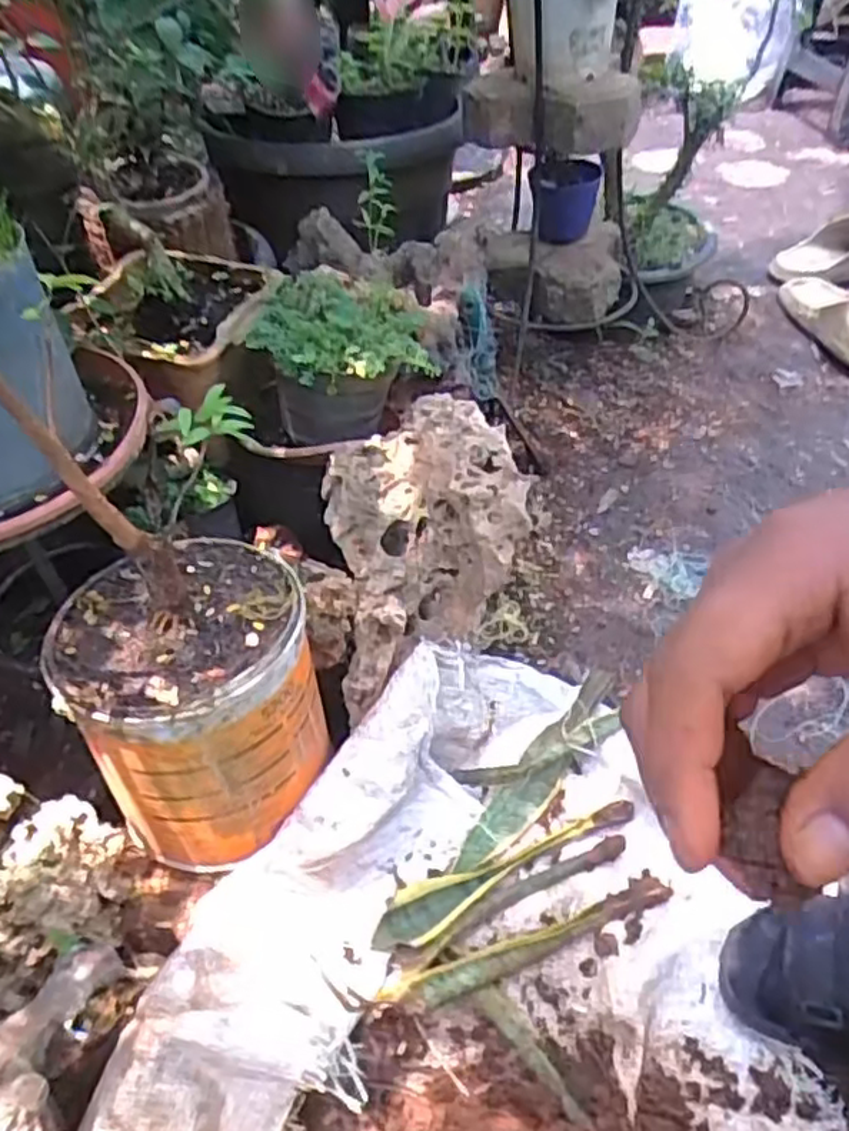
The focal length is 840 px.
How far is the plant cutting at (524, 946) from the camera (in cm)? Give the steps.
Edges: (377, 1004), (670, 894)
Real size ≈ 23.5 cm
Size in the image = √((670 − 377)² + (1004 − 894)²) = 313 px
Distance from the camera = focal length × real size / size in the image = 840 × 23.5 / 313 = 63.1 cm
